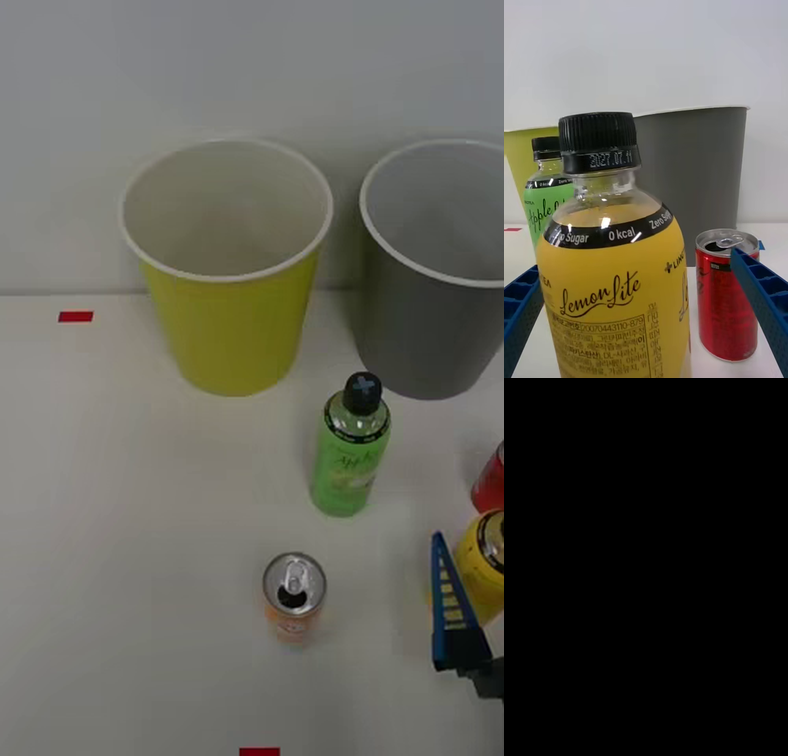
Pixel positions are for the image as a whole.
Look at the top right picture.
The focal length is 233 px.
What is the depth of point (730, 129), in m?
0.308
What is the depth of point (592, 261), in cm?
7.4
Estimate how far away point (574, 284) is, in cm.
7.5
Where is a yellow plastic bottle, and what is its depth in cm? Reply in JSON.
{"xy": [616, 284], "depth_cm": 7.5}
